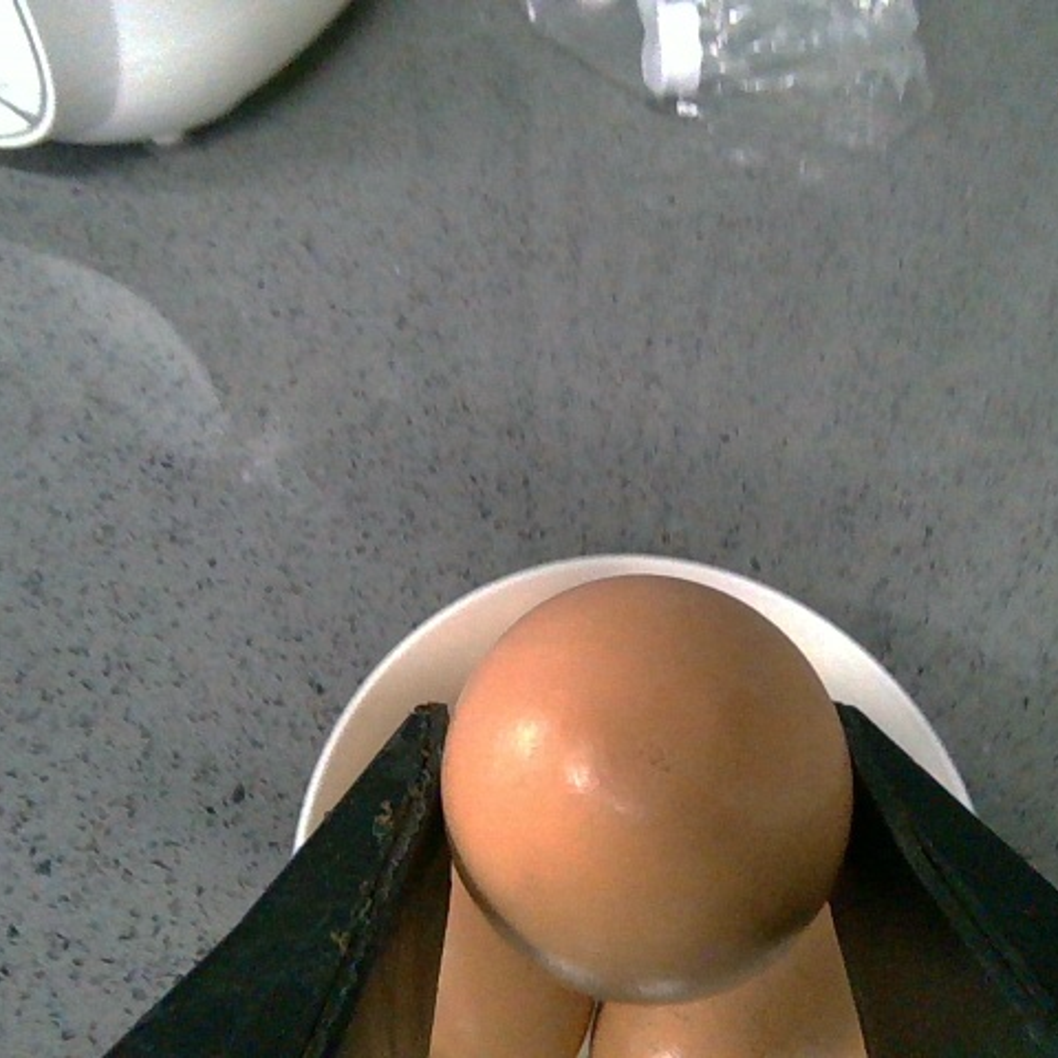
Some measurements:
Please say whether the brown egg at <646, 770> is narrow enough for gripper fingers that open to 8.2 cm. (Y/N)
Y.
In the wrist camera image, does the brown egg need to be moved right or left to be at the white bowl at <358, 732>?
left
In camera depth, does carrying the brown egg to the white bowl at <358, 732> take it farther from the lens or closer to the lens?
farther
